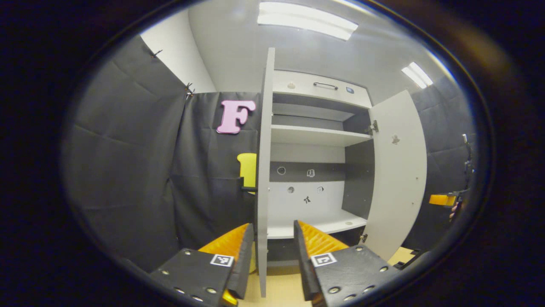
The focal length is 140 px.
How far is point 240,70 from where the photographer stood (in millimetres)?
1925

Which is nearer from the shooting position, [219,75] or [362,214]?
[362,214]

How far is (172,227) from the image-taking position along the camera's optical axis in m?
0.638

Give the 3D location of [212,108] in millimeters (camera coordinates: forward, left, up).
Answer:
(981, 485, 438)

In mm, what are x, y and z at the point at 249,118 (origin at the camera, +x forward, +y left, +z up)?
(1021, 169, 328)

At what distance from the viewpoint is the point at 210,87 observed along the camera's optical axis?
2.068m

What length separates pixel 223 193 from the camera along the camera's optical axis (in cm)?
84.3

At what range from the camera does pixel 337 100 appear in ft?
1.428

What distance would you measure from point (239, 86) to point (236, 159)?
2.244 metres

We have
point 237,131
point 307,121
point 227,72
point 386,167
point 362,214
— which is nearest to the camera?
point 386,167

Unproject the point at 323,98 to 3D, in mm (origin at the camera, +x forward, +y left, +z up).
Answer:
(434, -192, 239)

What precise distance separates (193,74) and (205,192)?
71.76 inches

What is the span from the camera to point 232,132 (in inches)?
38.64

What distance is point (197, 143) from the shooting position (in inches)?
35.31

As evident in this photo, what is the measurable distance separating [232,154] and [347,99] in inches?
31.12

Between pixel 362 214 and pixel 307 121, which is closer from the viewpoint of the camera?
pixel 362 214

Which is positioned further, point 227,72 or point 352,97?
point 227,72

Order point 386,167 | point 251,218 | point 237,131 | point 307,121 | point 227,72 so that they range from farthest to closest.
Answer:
point 227,72 > point 237,131 > point 251,218 > point 307,121 > point 386,167

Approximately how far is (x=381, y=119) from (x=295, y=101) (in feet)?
1.279

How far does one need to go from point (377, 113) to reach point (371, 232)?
569mm

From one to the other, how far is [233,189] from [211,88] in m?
2.339

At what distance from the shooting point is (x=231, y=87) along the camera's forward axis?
7.925 feet

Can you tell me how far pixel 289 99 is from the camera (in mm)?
483
